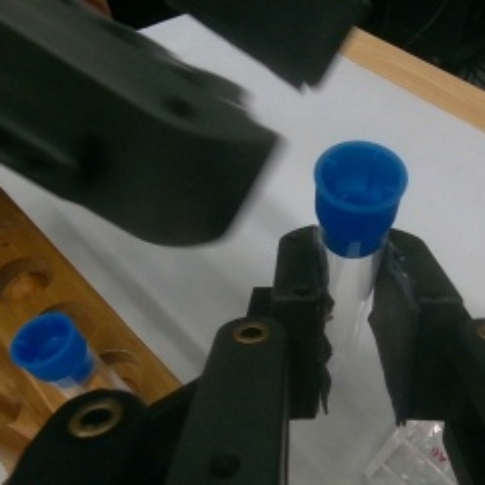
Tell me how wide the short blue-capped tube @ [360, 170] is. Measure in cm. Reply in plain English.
1.2 cm or so.
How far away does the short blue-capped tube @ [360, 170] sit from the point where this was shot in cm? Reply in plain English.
Estimated at 6.7 cm.
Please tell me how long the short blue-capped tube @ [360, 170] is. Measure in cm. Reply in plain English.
I make the short blue-capped tube @ [360, 170] about 1.9 cm.
